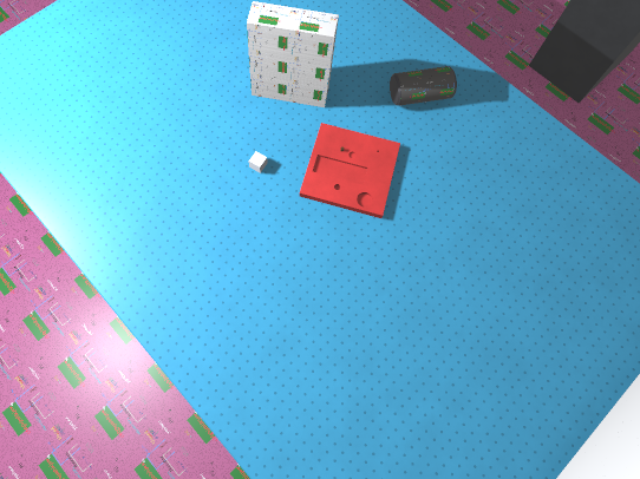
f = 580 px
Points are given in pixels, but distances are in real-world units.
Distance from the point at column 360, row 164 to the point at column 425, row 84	21.1 centimetres
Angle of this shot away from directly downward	20°
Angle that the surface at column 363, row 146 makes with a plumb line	90°
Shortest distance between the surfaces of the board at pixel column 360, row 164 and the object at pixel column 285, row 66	4.6 centimetres
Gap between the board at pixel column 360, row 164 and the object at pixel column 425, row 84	8.1 centimetres
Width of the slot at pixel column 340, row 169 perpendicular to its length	4.0 centimetres
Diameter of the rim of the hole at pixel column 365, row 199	3.1 centimetres
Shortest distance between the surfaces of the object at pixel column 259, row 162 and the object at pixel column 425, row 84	29.1 centimetres
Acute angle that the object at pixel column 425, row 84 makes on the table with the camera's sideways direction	11°
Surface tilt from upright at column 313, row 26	89°
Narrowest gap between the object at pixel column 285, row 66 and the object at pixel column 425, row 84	12.5 centimetres
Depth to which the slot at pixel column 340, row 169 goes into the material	0.6 centimetres
